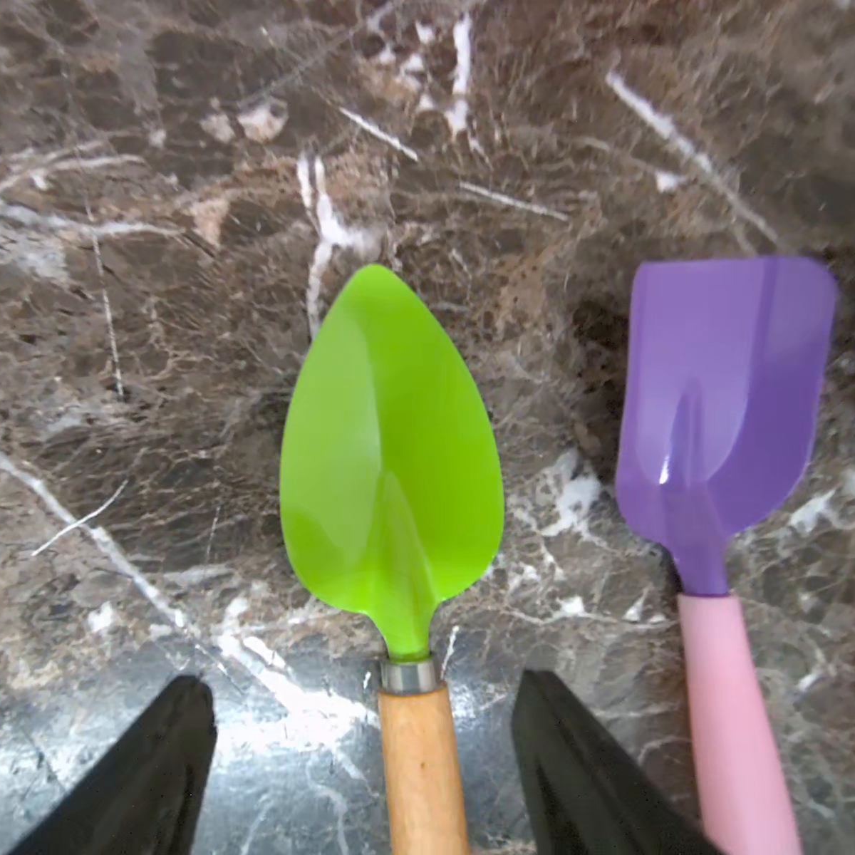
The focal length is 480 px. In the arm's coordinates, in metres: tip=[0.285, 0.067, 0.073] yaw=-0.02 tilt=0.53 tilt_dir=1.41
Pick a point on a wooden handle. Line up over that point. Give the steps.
Wooden handle: at (416, 717)
Going straight down, the gripper lands at: (351, 604)
Offset right in the image: about 0.019 m
Offset up in the image: about -0.027 m
Image right, in the arm's axes = (cos(yaw), sin(yaw)) = (cos(-0.02), sin(-0.02)) = (1.000, -0.020)
Image up, in the arm's axes = (-sin(yaw), cos(yaw)) = (0.020, 1.000)
Move = offset right * image right + offset up * image up = 0.019 * (1.000, -0.020) + (-0.027) * (0.020, 1.000) = (0.018, -0.027) m
Target = tip + move = (0.285, 0.067) + (0.018, -0.027) = (0.303, 0.040) m
Length of the move = sqrt(0.018^2 + (-0.027)^2) = 0.032 m
Already lined up (within 0.02 m)? 0.032 >= 0.02, so no
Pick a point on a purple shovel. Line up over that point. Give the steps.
Purple shovel: at (729, 322)
Going straight down, the gripper lands at: (351, 604)
Offset right in the image: about 0.116 m
Offset up in the image: about 0.083 m
Image right, in the arm's axes = (cos(yaw), sin(yaw)) = (cos(-0.02), sin(-0.02)) = (1.000, -0.020)
Image up, in the arm's axes = (-sin(yaw), cos(yaw)) = (0.020, 1.000)
Move = offset right * image right + offset up * image up = 0.116 * (1.000, -0.020) + 0.083 * (0.020, 1.000) = (0.118, 0.081) m
Target = tip + move = (0.285, 0.067) + (0.118, 0.081) = (0.403, 0.148) m
Length of the move = sqrt(0.118^2 + 0.081^2) = 0.143 m
Already lined up (within 0.02 m)? 0.143 >= 0.02, so no
